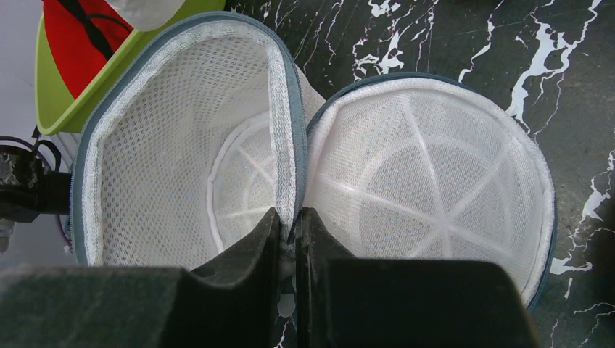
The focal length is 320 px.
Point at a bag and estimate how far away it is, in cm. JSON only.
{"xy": [421, 177], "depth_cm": 16.6}
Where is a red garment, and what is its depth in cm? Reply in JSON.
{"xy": [80, 59], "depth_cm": 43.9}
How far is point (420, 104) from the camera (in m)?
0.168
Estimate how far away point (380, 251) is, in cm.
15.8
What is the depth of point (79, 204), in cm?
17.7
